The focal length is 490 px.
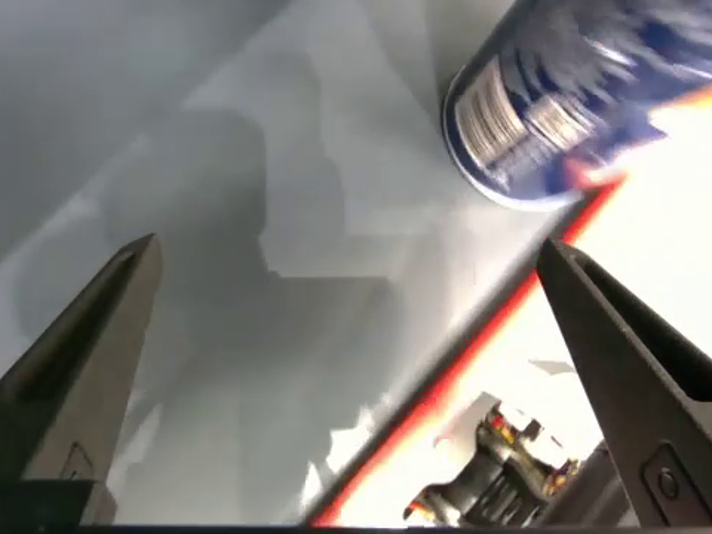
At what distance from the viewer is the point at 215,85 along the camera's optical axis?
0.601 ft

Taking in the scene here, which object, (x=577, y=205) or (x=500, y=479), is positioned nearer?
(x=577, y=205)

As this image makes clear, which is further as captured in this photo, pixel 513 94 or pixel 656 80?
pixel 513 94

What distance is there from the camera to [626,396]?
0.094m

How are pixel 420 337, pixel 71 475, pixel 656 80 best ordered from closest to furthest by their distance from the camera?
1. pixel 71 475
2. pixel 656 80
3. pixel 420 337

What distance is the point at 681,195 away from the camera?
212mm

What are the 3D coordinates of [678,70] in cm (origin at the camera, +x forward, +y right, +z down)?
(10.9, 6.8, -4.1)

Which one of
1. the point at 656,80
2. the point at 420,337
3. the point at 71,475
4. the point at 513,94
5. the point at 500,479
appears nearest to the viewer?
the point at 71,475

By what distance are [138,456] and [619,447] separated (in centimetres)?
13.9

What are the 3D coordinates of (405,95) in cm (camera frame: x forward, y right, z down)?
(19.2, 1.9, -6.6)

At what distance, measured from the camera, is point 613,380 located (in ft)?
0.324

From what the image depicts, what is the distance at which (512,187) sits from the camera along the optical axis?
0.176 metres

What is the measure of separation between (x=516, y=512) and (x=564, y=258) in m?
0.787

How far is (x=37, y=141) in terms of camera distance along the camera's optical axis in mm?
170

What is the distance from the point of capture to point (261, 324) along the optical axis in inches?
6.67

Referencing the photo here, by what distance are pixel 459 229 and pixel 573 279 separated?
0.244 feet

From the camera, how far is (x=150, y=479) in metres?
0.155

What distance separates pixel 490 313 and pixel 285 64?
12.2 cm

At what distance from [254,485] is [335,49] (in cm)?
16.4

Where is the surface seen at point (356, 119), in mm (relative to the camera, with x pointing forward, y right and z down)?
(188, 0, -56)

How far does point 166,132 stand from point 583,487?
0.401 metres

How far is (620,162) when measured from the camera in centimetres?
14.3

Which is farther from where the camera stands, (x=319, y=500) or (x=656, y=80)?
(x=319, y=500)
